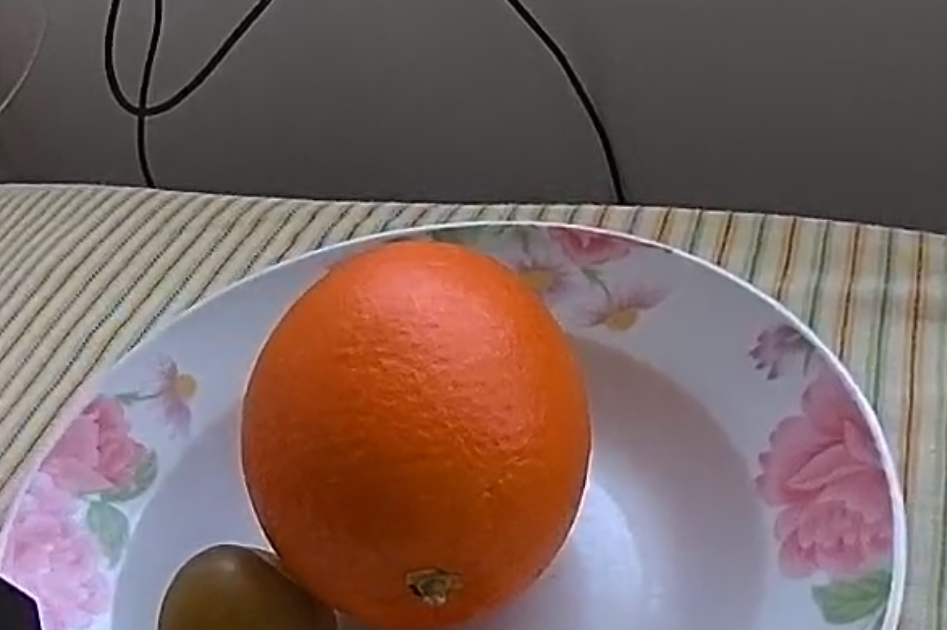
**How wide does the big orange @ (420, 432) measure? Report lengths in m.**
0.063 m

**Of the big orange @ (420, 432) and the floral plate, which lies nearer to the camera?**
the big orange

